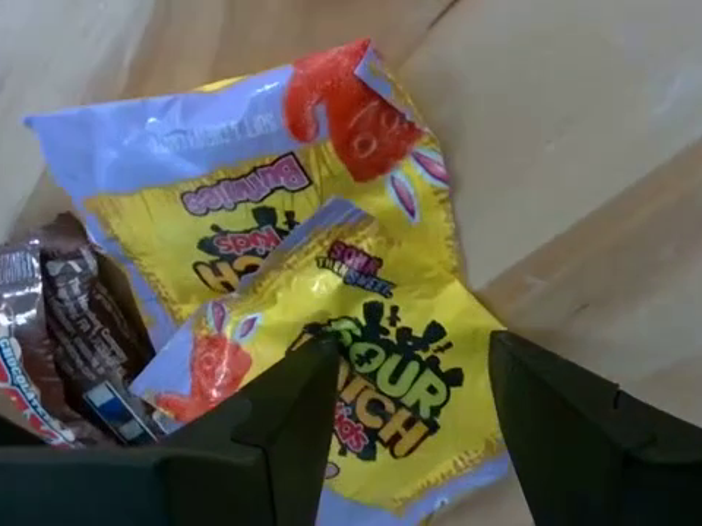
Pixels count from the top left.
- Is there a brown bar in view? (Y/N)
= Y
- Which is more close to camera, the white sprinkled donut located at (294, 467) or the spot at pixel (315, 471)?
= not in view
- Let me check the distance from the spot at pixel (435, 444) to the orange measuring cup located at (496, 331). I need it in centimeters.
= not found
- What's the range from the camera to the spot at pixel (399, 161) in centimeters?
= 9.2
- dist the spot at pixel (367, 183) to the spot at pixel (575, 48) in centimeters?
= 4.3
